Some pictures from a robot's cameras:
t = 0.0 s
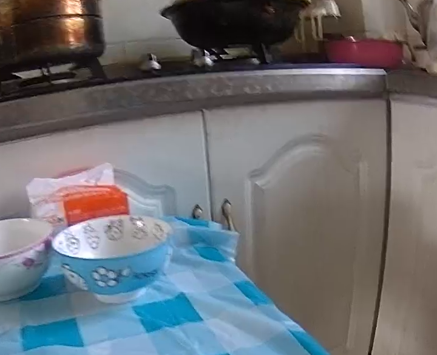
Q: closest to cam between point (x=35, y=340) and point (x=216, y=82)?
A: Point (x=35, y=340)
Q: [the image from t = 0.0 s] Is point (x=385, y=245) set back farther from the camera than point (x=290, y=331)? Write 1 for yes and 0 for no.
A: 1
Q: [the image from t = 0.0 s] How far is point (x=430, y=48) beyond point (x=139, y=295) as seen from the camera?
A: 38.5 cm
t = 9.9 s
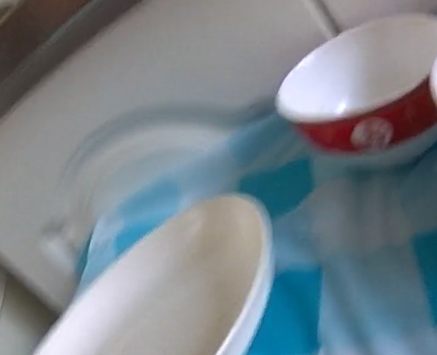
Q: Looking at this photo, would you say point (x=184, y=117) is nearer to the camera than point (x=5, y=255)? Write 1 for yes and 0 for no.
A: 1
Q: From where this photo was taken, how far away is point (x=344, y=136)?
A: 21.7 cm
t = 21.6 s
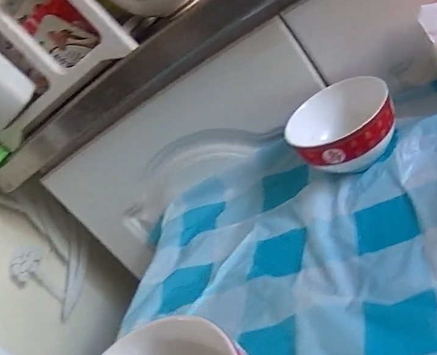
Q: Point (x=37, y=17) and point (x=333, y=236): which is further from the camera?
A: Point (x=37, y=17)
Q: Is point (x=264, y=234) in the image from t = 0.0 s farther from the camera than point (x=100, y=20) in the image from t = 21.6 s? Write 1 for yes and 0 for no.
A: 1
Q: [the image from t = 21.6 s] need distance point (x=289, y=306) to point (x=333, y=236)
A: 7.4 cm
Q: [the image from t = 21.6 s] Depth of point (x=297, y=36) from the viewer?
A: 44.9 cm
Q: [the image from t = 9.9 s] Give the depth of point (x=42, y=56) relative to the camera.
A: 30.5 cm
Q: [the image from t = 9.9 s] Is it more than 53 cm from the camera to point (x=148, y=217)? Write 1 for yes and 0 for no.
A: 0
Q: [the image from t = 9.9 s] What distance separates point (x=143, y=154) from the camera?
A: 35.8 cm
